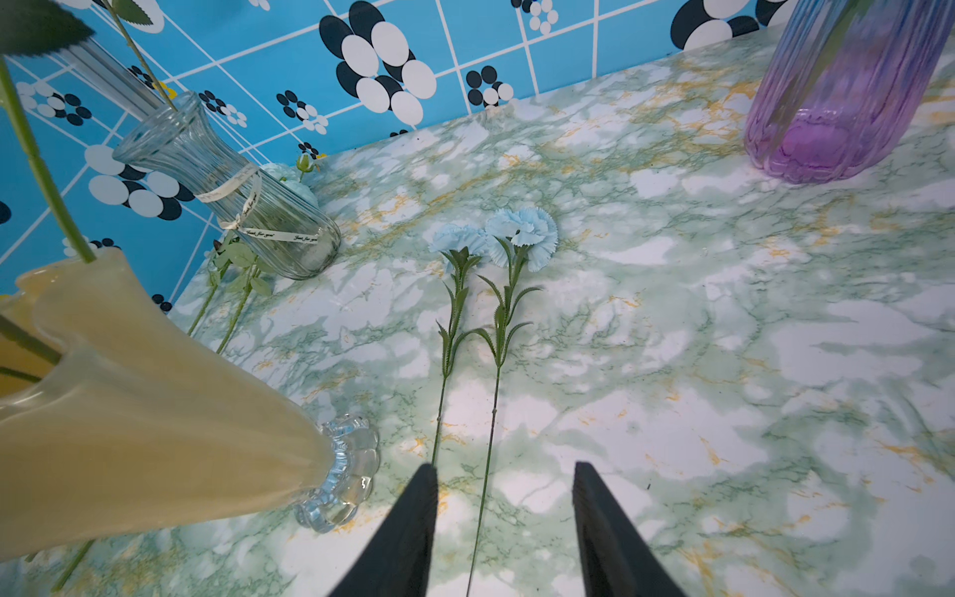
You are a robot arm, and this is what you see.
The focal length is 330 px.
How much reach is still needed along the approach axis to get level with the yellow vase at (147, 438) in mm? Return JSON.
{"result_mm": 51}
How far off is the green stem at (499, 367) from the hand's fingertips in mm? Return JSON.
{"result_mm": 200}
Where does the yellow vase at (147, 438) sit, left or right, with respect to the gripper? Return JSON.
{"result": "left"}
